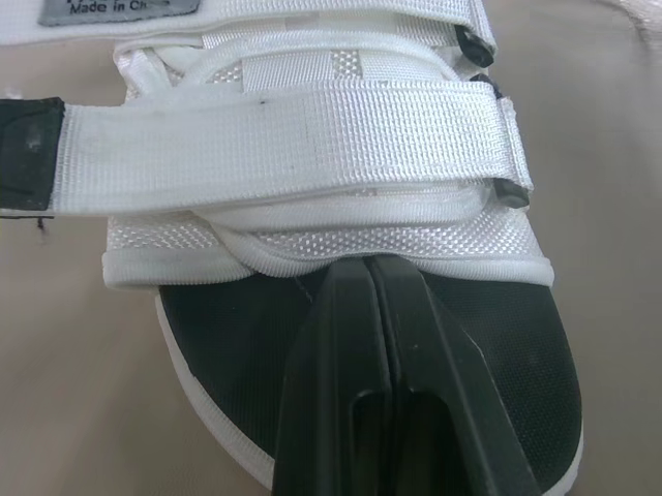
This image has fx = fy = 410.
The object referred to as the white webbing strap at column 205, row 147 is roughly 10.5 centimeters long.
